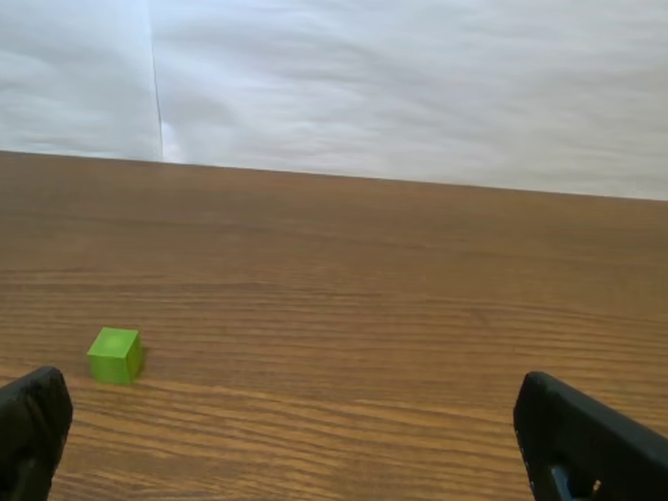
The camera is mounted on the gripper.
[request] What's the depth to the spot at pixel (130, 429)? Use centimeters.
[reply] About 27.2 cm from the camera.
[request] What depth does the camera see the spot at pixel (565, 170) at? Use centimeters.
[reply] Somewhere near 63.6 cm.
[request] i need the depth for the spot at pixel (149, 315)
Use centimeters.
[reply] Somewhere near 36.3 cm.
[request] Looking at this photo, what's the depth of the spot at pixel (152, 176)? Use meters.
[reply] Roughly 0.591 m.
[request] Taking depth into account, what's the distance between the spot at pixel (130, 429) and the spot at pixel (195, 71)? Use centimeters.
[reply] Roughly 45.2 cm.
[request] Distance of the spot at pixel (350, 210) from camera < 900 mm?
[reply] Yes.
